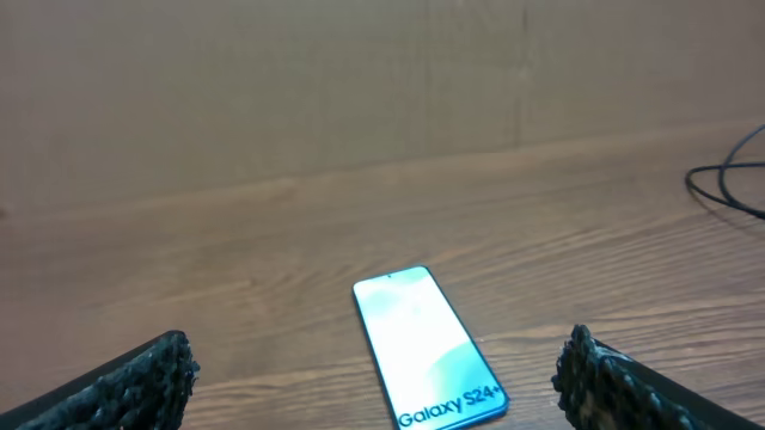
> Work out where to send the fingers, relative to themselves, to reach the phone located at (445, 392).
Go 4.2 cm right, 14.7 cm down and 10.9 cm forward.
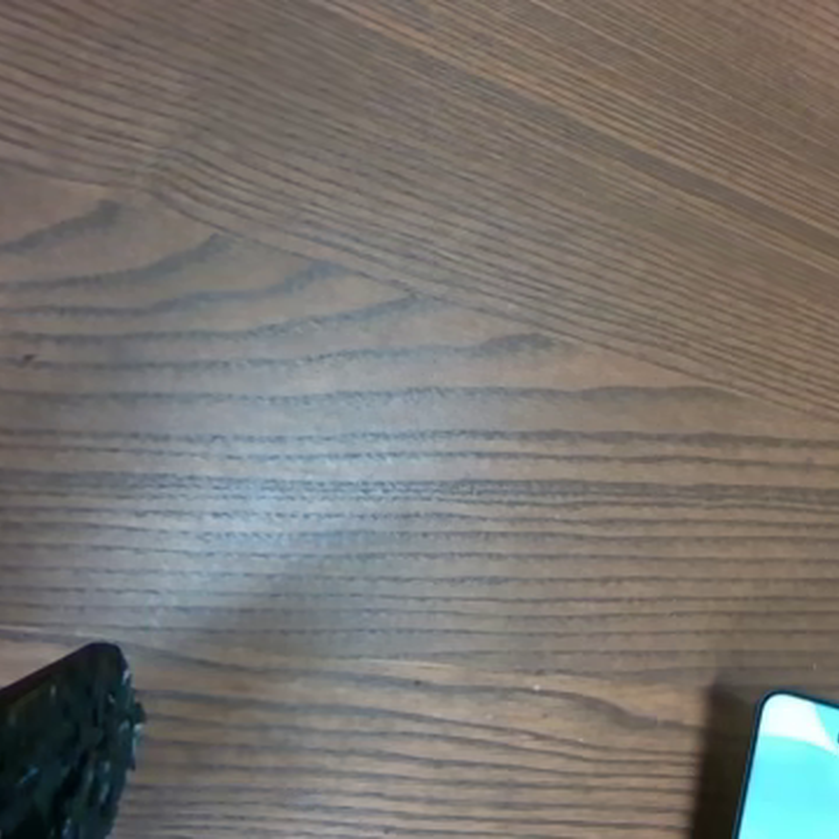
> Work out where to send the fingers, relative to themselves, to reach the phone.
Go 11.4 cm right, 19.0 cm down and 12.7 cm forward.
